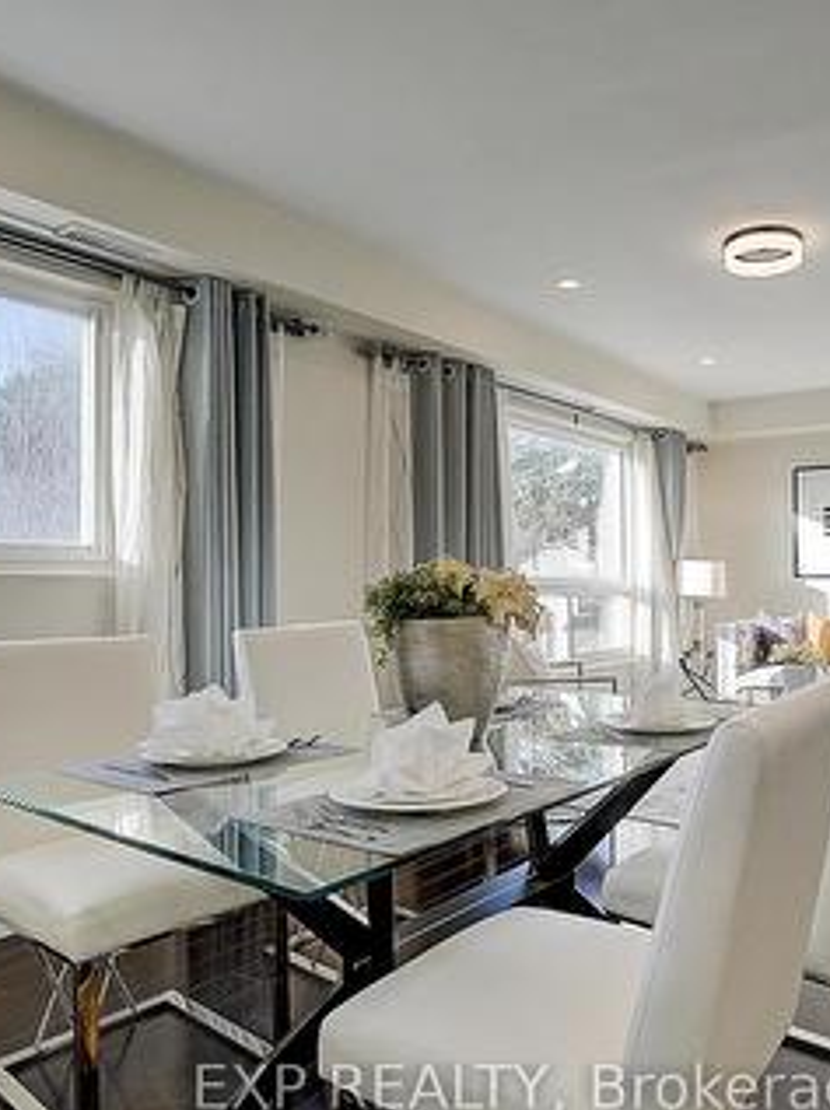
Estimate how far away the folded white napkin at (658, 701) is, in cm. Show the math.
Edge pixels: (655, 668), (655, 727)
Physical span ≈ 15.0 cm
Span in the image = 727 - 668 = 59 px
Focal length ≈ 920 px
Depth = focal length × physical span / span in the image = 920 × 15.0 / 59 = 233.9 cm
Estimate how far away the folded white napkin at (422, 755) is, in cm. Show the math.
Edge pixels: (369, 759), (490, 760)
Physical span ≈ 20.5 cm
Span in the image = √((490 - 369)² + (760 - 759)²) = 121 px
Depth = focal length × physical span / span in the image = 920 × 20.5 / 121 = 155.9 cm
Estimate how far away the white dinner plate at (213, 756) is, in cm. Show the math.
Edge pixels: (140, 758), (289, 749)
Physical span ≈ 30.6 cm
Span in the image = √((289 - 140)² + (758 - 749)²) = 149 px
Depth = focal length × physical span / span in the image = 920 × 30.6 / 149 = 188.9 cm
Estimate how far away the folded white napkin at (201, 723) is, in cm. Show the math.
Edge pixels: (141, 744), (275, 735)
Physical span ≈ 27.8 cm
Span in the image = √((275 - 141)² + (744 - 735)²) = 134 px
Depth = focal length × physical span / span in the image = 920 × 27.8 / 134 = 190.9 cm
